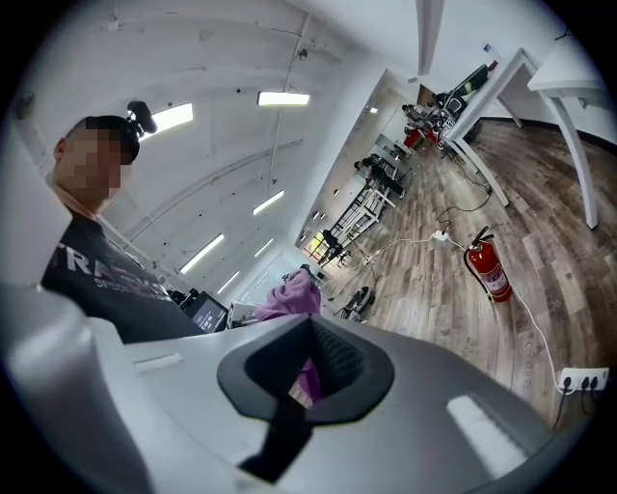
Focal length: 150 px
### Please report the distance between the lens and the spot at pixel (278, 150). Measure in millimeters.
roughly 3463 mm

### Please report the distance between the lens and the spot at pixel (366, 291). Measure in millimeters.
roughly 1802 mm

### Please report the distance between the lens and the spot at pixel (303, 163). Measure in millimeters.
roughly 4485 mm

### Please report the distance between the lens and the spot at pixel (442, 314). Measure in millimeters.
roughly 761 mm

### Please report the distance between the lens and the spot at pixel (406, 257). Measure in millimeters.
roughly 1681 mm

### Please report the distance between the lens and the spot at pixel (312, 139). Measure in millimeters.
roughly 3725 mm

